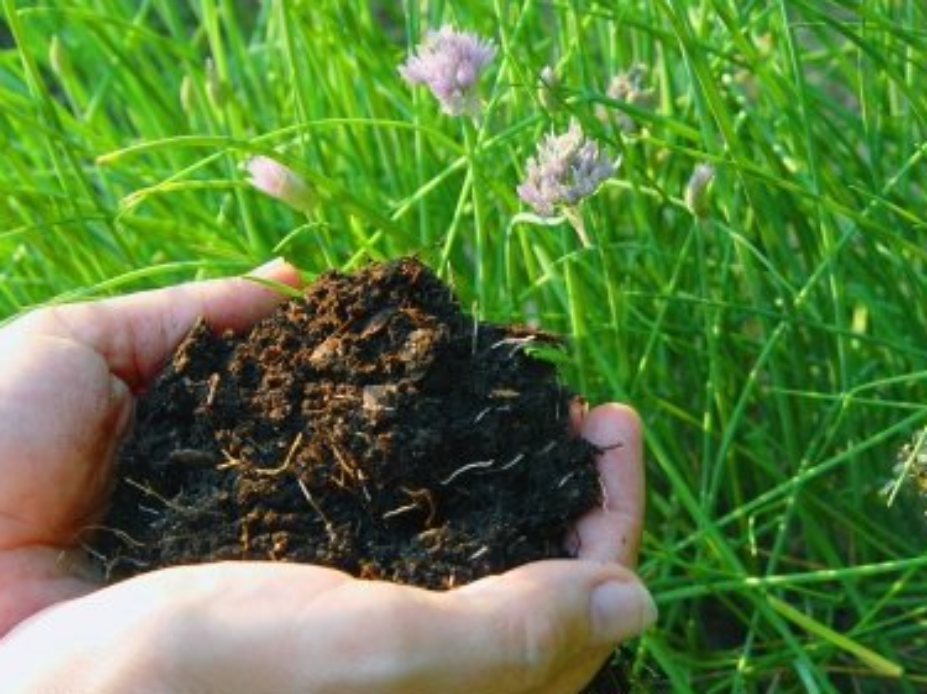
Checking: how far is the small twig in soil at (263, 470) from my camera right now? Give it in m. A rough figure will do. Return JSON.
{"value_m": 0.77}
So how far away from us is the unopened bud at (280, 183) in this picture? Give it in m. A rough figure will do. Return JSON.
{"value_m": 0.83}
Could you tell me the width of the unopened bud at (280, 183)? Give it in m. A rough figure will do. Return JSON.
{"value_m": 0.01}
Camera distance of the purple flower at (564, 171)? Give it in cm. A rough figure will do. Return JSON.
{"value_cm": 78}
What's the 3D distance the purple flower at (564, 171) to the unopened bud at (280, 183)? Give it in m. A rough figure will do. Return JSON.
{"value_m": 0.09}
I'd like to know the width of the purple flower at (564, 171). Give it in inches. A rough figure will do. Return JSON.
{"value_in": 1}
